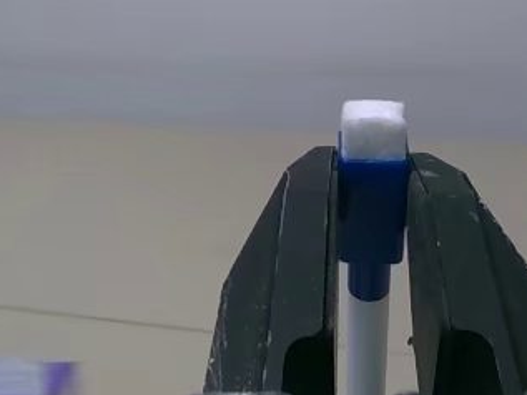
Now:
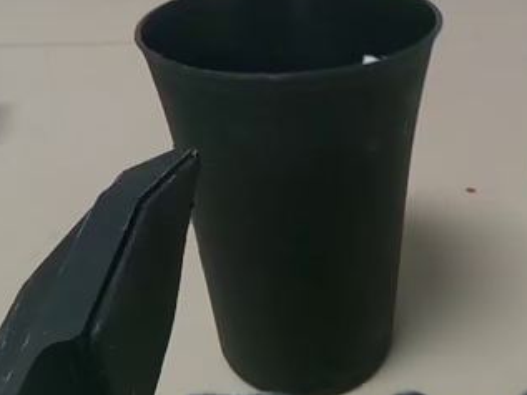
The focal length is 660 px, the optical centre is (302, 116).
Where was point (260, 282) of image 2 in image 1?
out of view
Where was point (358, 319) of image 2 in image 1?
out of view
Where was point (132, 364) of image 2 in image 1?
on the gripper
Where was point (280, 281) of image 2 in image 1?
out of view
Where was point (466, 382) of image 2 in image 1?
out of view
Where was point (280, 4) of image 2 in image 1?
out of view
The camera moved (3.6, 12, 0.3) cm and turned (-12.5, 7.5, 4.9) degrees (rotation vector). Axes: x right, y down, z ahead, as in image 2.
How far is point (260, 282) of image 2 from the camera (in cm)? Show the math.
Match in image 1: out of view, so can't triangulate
Estimated depth ≈ 18.6 cm
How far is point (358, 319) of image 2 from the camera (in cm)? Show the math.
Match in image 1: out of view, so can't triangulate
Estimated depth ≈ 20.1 cm
